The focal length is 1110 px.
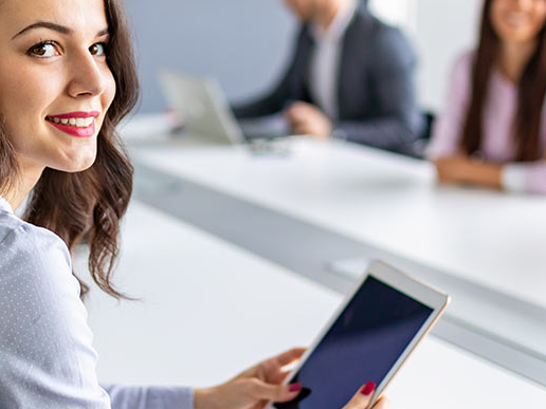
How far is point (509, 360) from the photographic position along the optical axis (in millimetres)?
1886

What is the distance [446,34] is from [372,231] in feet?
11.1

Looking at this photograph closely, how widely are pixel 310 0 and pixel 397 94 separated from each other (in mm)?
556

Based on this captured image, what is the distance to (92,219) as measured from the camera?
158cm

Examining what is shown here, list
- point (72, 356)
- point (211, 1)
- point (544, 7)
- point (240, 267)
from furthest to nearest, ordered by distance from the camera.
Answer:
point (211, 1), point (544, 7), point (240, 267), point (72, 356)

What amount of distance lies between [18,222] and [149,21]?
424 cm

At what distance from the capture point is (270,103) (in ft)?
16.0

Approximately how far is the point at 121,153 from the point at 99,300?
2.32 feet

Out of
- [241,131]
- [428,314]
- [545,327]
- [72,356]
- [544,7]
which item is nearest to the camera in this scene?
[72,356]

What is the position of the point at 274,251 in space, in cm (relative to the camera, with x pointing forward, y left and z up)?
(257, 0, -11)

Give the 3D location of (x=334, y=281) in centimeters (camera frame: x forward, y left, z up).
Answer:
(233, -13, -16)

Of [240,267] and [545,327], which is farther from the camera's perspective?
[240,267]

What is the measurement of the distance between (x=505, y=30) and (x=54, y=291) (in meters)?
2.40

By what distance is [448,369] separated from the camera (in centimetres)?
184

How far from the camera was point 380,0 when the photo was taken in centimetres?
621

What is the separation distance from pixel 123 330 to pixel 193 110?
203 cm

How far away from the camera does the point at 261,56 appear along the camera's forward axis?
19.0ft

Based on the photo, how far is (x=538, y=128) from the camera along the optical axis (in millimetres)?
3246

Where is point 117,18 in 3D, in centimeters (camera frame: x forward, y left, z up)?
(139, 19, 23)

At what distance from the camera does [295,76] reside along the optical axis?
4.85 m

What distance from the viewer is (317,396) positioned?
1.53m

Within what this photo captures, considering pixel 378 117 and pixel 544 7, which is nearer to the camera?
pixel 544 7

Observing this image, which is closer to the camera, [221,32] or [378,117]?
[378,117]
